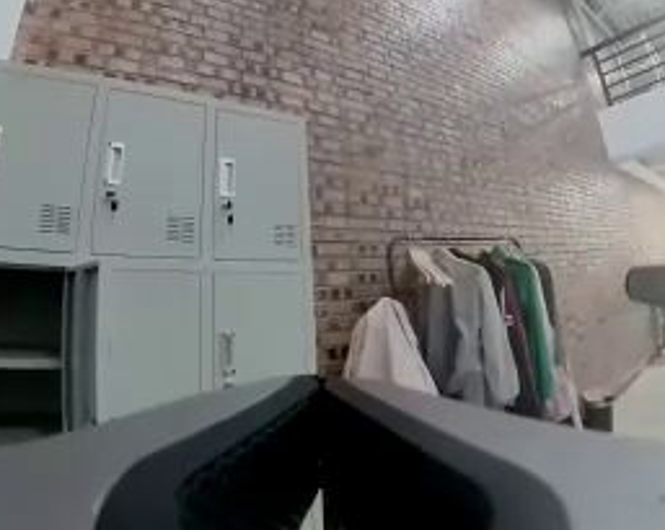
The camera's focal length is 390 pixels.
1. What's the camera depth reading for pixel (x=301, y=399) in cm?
Around 10 cm
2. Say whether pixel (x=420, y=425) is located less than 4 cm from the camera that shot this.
No
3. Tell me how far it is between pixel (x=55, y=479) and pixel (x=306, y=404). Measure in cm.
Around 6 cm
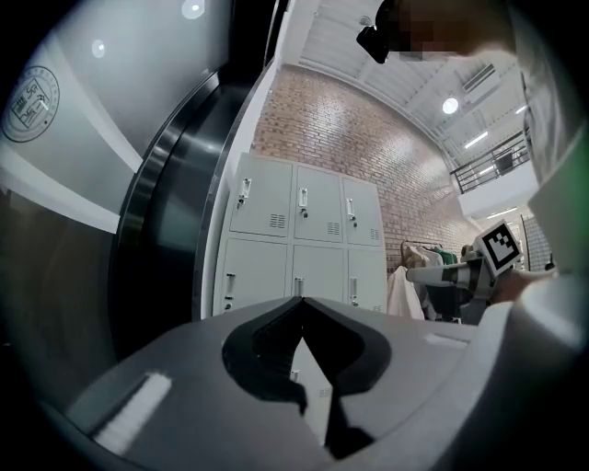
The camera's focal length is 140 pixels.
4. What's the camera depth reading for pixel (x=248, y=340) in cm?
Around 5 cm
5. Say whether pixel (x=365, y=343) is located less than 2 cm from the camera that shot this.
No
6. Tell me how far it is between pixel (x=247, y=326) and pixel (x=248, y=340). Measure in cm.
Around 1 cm
